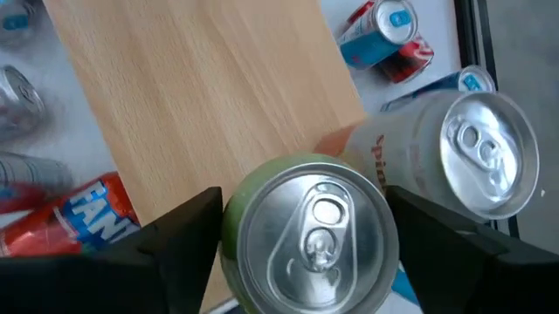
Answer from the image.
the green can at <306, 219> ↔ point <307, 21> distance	7.9 inches
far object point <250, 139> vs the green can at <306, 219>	Point <250, 139>
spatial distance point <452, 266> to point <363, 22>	11.0 inches
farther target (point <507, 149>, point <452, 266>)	Point <507, 149>
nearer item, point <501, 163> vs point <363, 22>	Point <501, 163>
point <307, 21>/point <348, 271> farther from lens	Point <307, 21>
